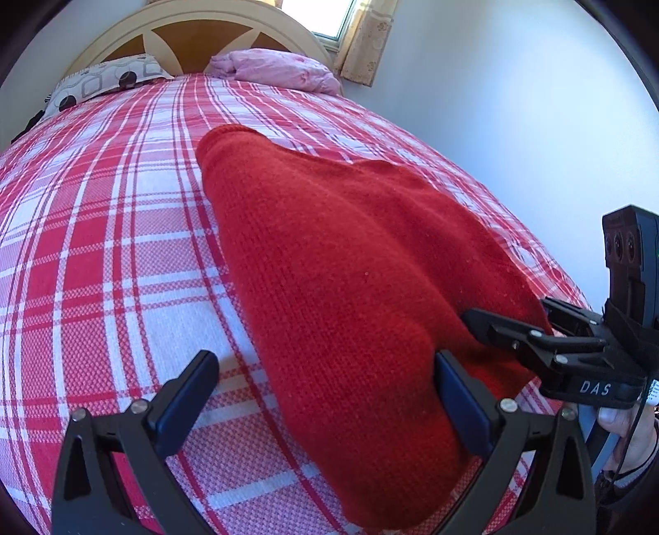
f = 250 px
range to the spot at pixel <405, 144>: 59 centimetres
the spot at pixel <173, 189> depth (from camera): 19 centimetres
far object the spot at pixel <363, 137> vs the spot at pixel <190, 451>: The spot at pixel <363, 137>
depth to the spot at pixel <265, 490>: 8 centimetres
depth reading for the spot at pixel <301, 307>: 9 centimetres
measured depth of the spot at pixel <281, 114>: 44 centimetres
